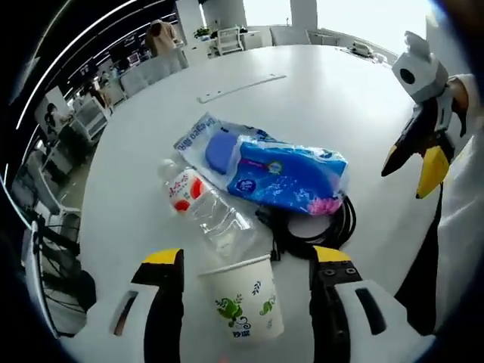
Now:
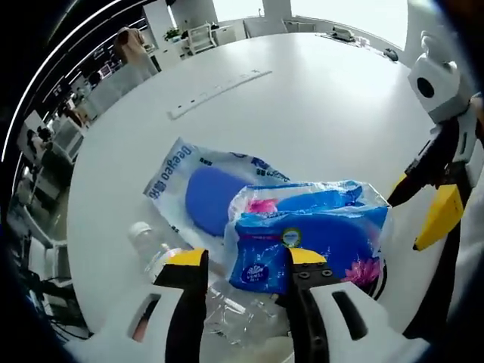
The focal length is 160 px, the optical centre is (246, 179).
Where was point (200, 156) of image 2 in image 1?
[220, 126]
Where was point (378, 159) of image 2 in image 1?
[361, 144]
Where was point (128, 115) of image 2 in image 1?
[161, 97]
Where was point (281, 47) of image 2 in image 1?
[303, 56]
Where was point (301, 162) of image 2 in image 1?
[294, 137]
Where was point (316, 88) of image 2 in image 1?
[320, 91]
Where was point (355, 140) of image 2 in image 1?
[342, 128]
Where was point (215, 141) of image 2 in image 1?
[233, 119]
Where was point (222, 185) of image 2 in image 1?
[234, 144]
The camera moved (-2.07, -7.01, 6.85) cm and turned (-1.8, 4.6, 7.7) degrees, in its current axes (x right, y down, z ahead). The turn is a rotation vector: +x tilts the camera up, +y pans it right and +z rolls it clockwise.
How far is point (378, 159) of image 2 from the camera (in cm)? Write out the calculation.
In image 1: (361, 144)
Lens distortion: too large to triangulate
Estimated depth ≈ 18.4 cm
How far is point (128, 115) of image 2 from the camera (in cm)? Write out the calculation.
In image 1: (161, 97)
Lens distortion: too large to triangulate
Estimated depth ≈ 38.9 cm
